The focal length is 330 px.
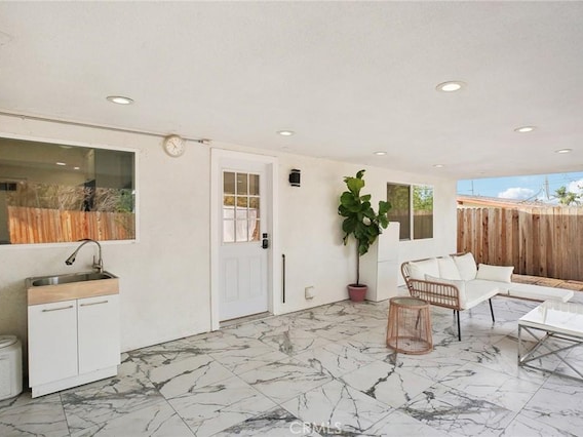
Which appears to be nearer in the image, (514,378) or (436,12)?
(436,12)

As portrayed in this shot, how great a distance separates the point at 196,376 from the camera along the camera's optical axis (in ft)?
9.80

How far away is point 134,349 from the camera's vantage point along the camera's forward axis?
11.8 feet

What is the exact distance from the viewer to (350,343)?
12.1ft

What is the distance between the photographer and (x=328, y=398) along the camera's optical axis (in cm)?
259

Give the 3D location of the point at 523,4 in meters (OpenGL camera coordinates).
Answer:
(0.98, 0.90, -1.37)

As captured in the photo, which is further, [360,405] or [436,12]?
[360,405]

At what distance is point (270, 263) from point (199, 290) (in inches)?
42.9

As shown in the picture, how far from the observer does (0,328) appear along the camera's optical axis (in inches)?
115

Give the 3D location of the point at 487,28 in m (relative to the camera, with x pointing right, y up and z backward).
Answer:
(0.93, 0.90, -1.55)

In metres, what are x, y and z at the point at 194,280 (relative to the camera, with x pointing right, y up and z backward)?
(-1.14, -0.73, -3.99)

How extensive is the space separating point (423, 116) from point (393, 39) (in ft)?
4.75

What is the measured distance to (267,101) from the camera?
8.72ft

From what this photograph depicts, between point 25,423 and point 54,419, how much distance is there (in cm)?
18

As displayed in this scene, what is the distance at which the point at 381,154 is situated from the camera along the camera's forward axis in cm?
481

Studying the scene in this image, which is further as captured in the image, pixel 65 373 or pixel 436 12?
pixel 65 373

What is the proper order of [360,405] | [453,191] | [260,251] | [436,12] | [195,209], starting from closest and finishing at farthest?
1. [436,12]
2. [360,405]
3. [195,209]
4. [260,251]
5. [453,191]

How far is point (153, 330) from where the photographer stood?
3706 millimetres

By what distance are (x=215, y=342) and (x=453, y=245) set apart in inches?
249

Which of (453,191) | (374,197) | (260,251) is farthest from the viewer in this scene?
(453,191)

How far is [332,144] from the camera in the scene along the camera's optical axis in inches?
165

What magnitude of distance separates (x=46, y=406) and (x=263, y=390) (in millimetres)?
1605

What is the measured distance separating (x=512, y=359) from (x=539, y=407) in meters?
0.89
